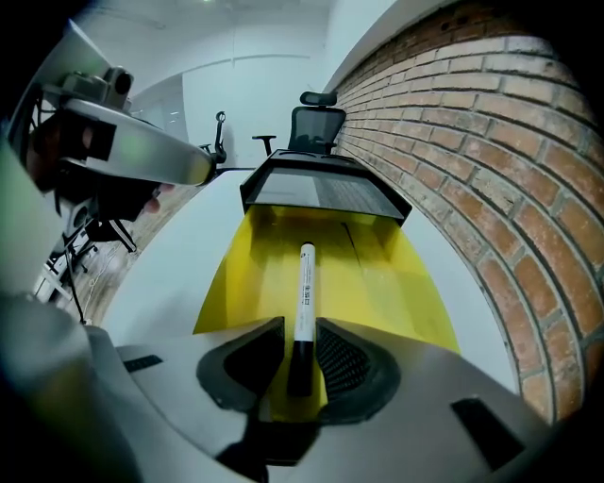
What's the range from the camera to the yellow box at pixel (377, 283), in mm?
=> 154 millimeters.
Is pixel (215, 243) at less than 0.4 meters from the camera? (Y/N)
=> Y.
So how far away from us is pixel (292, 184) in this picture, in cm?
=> 18.7 centimeters.
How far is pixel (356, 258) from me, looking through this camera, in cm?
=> 17.9 centimeters.
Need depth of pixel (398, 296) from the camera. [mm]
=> 141 millimeters.
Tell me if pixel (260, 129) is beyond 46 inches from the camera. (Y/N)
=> Y.
